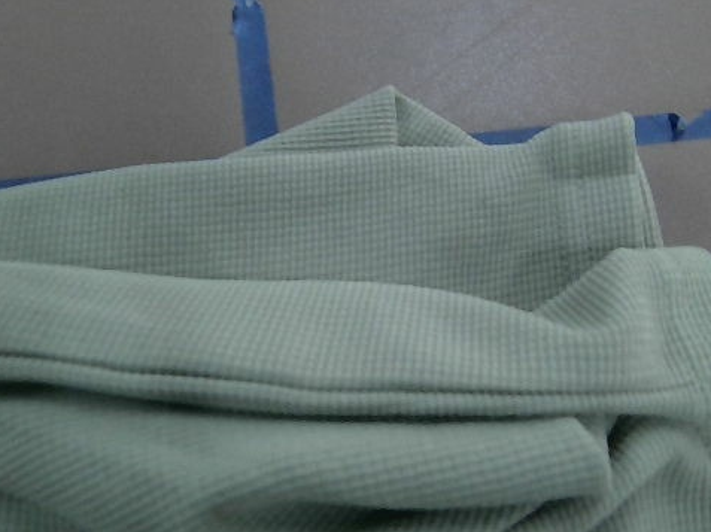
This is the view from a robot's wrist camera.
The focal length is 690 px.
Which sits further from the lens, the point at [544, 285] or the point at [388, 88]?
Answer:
The point at [388, 88]
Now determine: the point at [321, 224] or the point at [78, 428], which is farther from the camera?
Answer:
The point at [321, 224]
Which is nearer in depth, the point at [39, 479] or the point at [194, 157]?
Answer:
The point at [39, 479]
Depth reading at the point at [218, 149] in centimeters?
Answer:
20.3 cm
